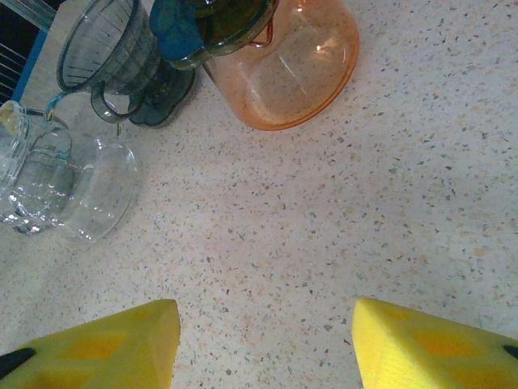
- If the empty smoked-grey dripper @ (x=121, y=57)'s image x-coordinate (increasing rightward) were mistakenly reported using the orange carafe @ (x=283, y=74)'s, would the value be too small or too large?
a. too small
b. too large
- b
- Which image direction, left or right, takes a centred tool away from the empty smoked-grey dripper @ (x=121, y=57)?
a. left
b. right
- b
